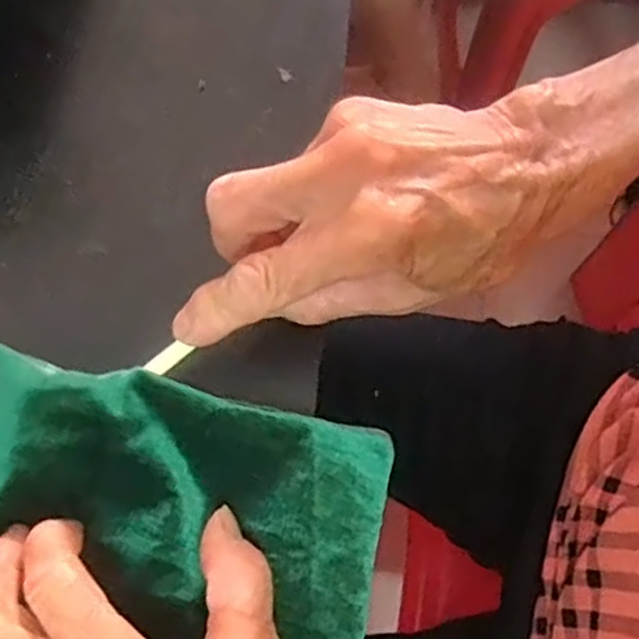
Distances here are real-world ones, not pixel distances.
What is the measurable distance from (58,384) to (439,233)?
0.14 meters

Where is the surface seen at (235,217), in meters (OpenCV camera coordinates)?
(-0.028, -0.034, 0.257)

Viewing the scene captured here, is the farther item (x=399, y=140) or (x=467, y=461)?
(x=467, y=461)

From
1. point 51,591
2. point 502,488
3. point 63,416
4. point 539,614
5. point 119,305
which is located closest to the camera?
point 51,591

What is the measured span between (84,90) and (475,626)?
1.308ft

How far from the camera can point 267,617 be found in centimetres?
25.6

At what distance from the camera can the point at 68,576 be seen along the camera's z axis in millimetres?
242

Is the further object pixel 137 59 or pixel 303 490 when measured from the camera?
pixel 137 59

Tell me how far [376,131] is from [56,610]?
0.587 ft

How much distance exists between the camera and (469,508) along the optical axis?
519 millimetres

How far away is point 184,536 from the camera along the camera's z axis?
276 mm

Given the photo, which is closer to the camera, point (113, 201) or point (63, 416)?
point (63, 416)

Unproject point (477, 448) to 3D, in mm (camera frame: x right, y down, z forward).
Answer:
(107, 87, 523)

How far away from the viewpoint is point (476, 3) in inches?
37.98

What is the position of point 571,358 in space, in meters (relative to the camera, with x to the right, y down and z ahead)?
(0.171, 0.026, 0.526)

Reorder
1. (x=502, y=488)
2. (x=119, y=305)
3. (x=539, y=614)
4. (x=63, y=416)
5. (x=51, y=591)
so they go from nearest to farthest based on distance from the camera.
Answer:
(x=51, y=591)
(x=63, y=416)
(x=119, y=305)
(x=539, y=614)
(x=502, y=488)

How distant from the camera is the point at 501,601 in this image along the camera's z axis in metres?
0.50

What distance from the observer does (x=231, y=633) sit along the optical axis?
0.25m

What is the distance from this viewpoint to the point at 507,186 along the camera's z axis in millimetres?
257

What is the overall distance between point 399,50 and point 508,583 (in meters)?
0.81

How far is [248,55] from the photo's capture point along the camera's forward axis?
344 millimetres

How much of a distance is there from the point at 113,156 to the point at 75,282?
0.188ft

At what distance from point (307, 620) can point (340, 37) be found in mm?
238
